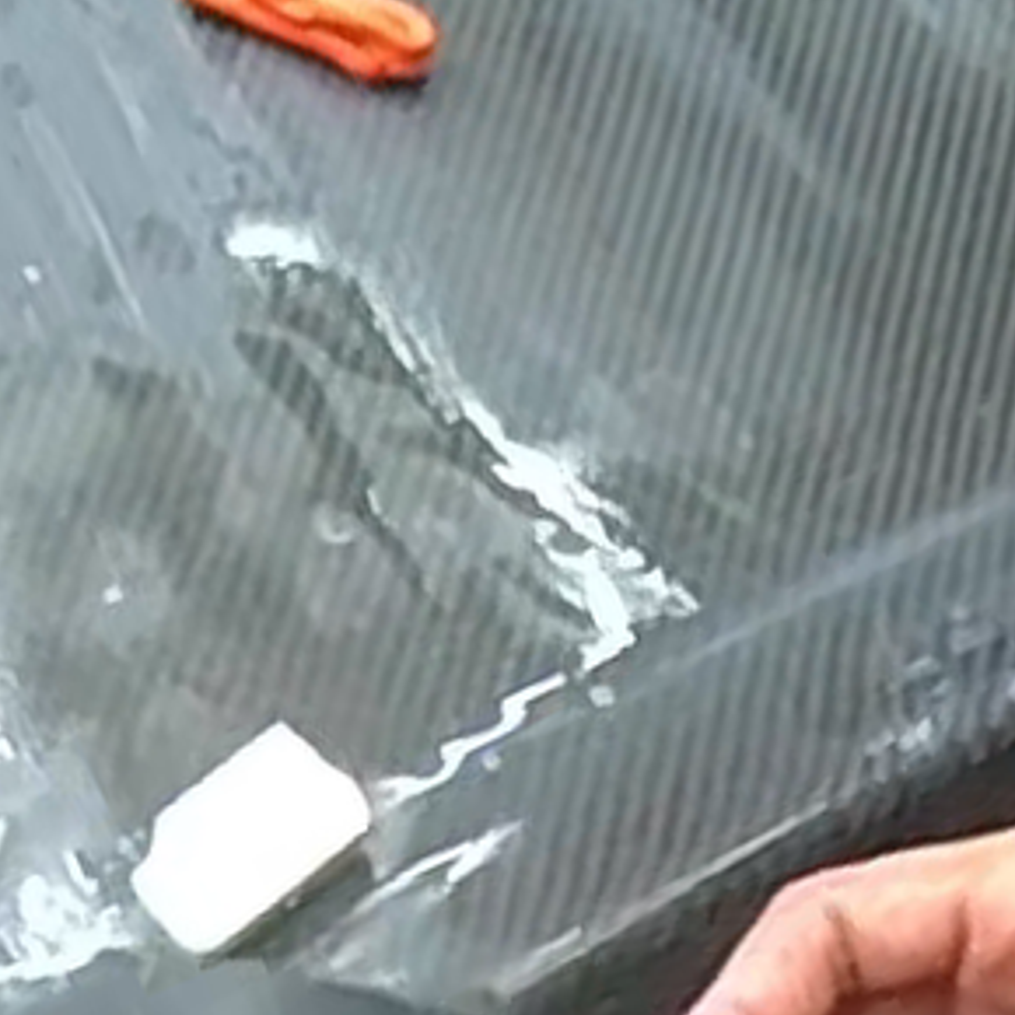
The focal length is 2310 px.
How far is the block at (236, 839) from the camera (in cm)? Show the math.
Endpoints: (150, 918), (343, 770)
Actual size: about 5.1 cm
Apparent size = sqrt((343 - 150)^2 + (918 - 770)^2) = 243 px
Distance = focal length * actual size / apparent size = 2310 * 5.1 / 243 = 48.5 cm
